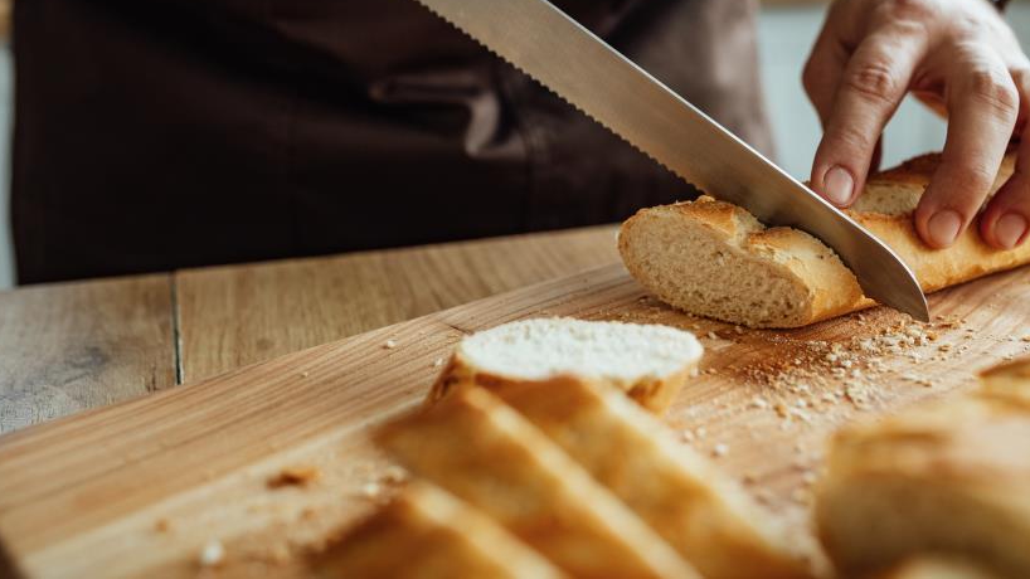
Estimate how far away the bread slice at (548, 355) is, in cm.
50.7
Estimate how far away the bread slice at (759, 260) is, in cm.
57.8
